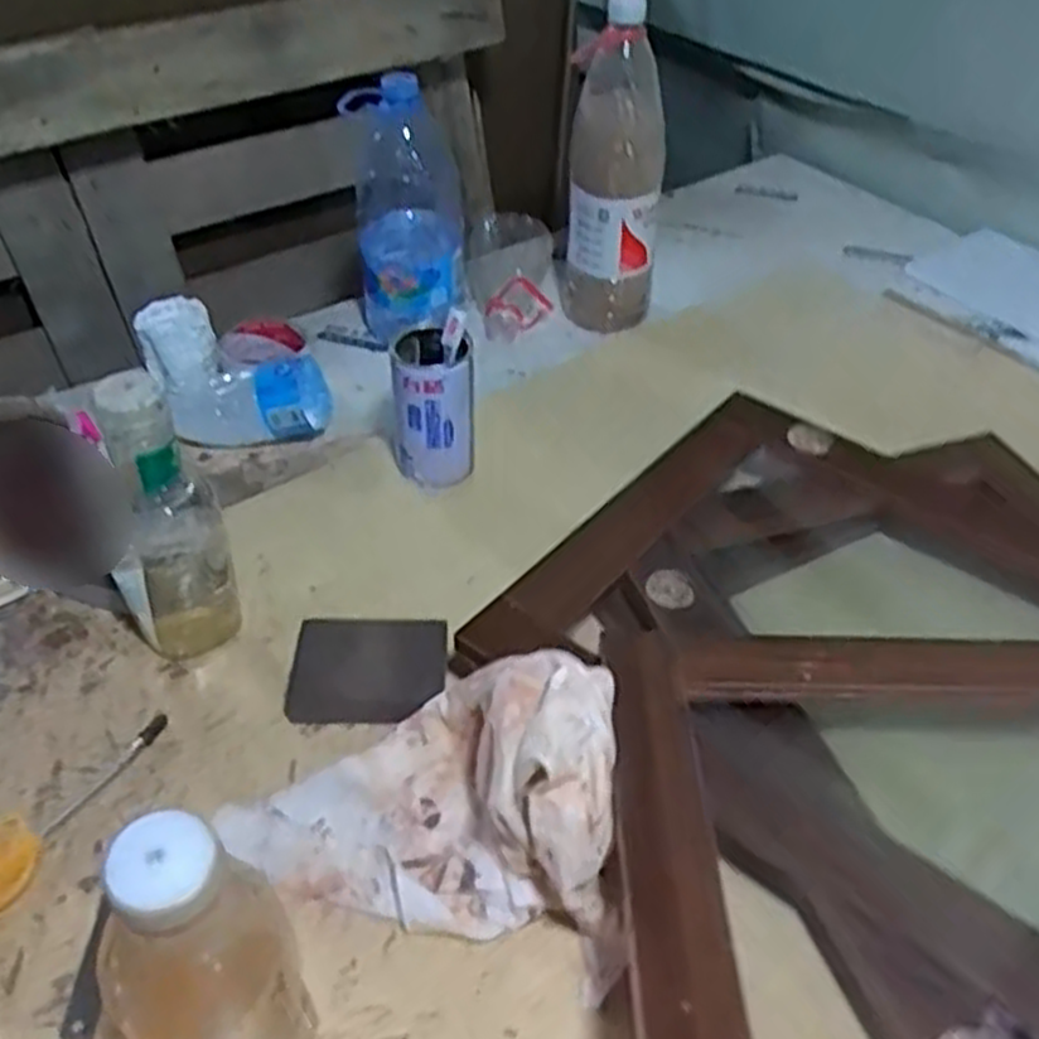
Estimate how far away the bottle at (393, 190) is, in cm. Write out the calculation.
Endpoints: (392, 71), (424, 325)
True size ≈ 23.6 cm
Size in the image = √((424 - 392)² + (325 - 71)²) = 256 px
Focal length ≈ 980 px
Distance = focal length · true size / size in the image = 980 · 23.6 / 256 = 90.3 cm
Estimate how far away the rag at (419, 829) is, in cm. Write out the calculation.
Endpoints: (211, 824), (614, 824)
True size ≈ 21.9 cm
Size in the image = 614 - 211 = 403 px
Distance = focal length · true size / size in the image = 980 · 21.9 / 403 = 53.3 cm
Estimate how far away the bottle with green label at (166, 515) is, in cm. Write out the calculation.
Endpoints: (139, 369), (189, 658)
True size ≈ 18.3 cm
Size in the image = √((189 - 139)² + (658 - 369)²) = 293 px
Distance = focal length · true size / size in the image = 980 · 18.3 / 293 = 61.2 cm
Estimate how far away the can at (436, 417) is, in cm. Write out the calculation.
Endpoints: (429, 327), (437, 488)
True size ≈ 12.6 cm
Size in the image = √((437 - 429)² + (488 - 327)²) = 161 px
Distance = focal length · true size / size in the image = 980 · 12.6 / 161 = 76.7 cm
